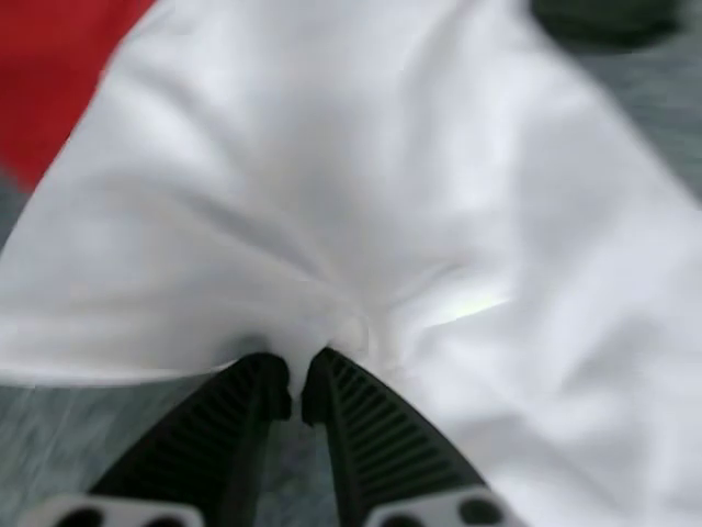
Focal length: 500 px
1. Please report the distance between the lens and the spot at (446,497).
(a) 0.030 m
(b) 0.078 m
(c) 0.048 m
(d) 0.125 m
(b) 0.078 m
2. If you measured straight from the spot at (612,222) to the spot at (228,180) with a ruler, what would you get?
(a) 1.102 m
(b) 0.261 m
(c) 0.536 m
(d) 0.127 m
(d) 0.127 m
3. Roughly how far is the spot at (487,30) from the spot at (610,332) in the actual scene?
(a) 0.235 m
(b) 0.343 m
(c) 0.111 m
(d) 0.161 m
(c) 0.111 m
